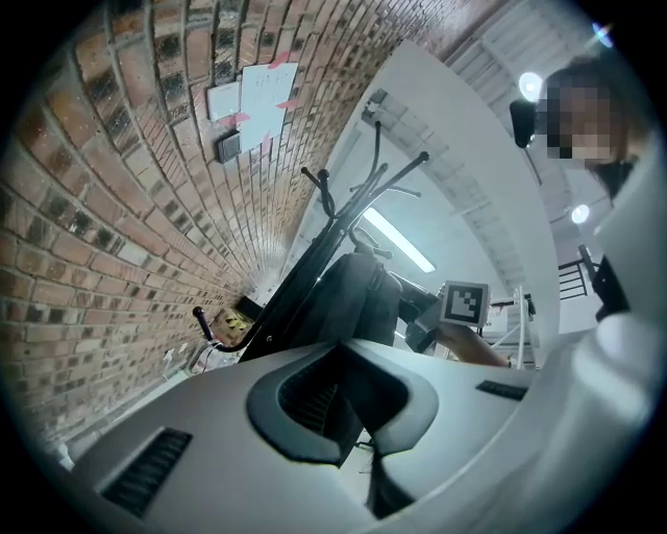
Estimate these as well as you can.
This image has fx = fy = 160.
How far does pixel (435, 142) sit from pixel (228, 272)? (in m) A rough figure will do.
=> Estimated: 2.06 meters.
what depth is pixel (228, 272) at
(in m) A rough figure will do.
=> Pixel (228, 272) sits about 1.07 meters away.
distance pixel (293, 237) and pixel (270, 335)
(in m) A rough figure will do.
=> Roughly 2.48 meters in a straight line.
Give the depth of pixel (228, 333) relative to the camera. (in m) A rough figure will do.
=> Its depth is about 1.42 meters.
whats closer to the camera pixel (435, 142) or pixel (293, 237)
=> That would be pixel (435, 142).
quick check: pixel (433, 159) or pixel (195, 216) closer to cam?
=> Looks like pixel (195, 216).
